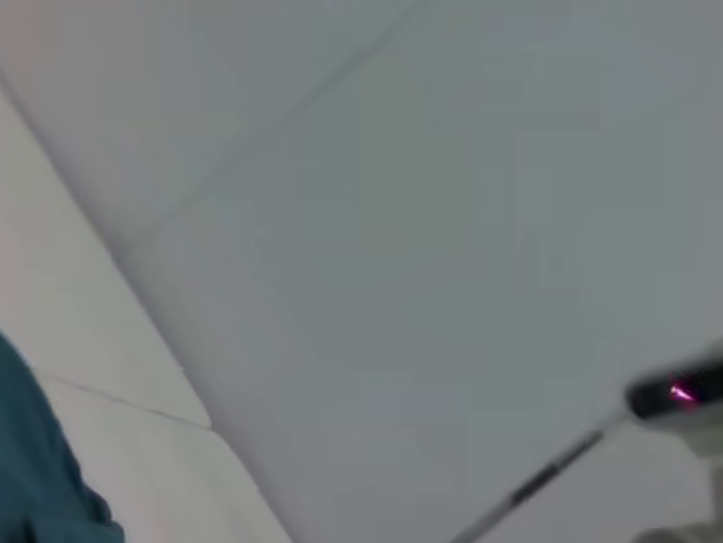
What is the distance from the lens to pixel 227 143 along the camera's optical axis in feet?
3.357

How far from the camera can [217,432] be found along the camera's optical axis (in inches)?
37.89

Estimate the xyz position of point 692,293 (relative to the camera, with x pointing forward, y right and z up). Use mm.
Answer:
(882, 255, -17)

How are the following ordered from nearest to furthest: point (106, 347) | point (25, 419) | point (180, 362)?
point (25, 419) < point (106, 347) < point (180, 362)

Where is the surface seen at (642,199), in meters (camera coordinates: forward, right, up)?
(0.907, 0.224, 0.058)

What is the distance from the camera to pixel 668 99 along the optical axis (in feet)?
3.006

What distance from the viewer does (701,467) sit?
855mm

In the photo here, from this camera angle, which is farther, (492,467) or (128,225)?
(128,225)

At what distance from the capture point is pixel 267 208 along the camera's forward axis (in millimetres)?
998

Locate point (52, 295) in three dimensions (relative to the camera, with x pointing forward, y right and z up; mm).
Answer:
(812, -222, -17)

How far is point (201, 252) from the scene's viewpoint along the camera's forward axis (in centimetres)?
100.9

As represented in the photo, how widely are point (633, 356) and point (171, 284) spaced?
0.404 meters

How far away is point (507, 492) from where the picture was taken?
89.1cm

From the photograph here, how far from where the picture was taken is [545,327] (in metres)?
0.908

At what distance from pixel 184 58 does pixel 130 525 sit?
529 millimetres

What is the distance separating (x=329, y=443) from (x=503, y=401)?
0.487 feet

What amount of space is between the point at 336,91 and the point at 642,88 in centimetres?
26.3

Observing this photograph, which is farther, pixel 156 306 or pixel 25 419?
pixel 156 306

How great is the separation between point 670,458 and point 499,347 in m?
0.153

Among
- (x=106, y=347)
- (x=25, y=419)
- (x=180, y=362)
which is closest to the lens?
(x=25, y=419)

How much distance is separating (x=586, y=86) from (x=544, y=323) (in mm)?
202

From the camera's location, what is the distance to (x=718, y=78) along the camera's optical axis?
90.8 cm
